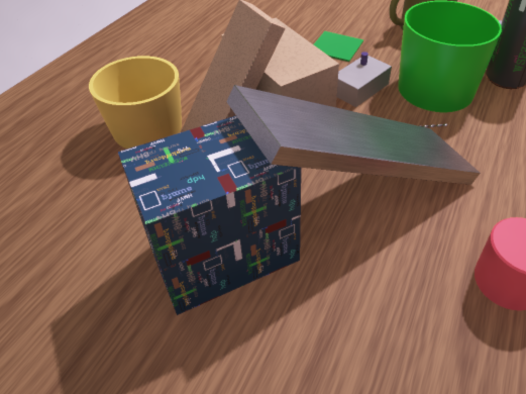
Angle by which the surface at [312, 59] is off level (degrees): 0
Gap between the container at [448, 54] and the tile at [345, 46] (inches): 2.9
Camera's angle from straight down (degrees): 42
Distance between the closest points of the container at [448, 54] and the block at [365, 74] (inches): 0.4
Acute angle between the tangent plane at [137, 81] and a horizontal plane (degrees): 84
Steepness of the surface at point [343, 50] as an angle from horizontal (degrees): 0
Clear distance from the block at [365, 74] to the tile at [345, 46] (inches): 1.1
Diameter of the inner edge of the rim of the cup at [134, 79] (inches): 3.2
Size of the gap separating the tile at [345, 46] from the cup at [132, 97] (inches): 8.1
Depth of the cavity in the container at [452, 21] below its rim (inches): 3.5
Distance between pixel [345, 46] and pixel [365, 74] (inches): 4.2
